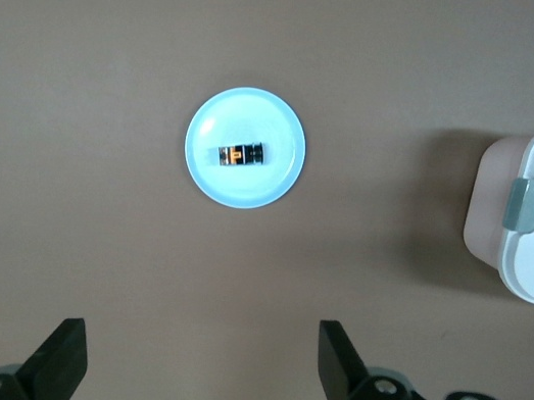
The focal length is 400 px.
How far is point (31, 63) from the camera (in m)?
0.627
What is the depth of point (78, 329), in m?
0.144
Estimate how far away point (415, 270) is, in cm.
64.4
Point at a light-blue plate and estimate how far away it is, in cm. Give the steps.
Location: (241, 115)
Opposite edges: (185, 147), (304, 147)
Size in pixels = 304 − 185 = 119 px
Actual size ≈ 18.6 cm
Distance from the camera = focal length × actual size ÷ size in pixels = 400 × 18.6 ÷ 119 = 62.5 cm
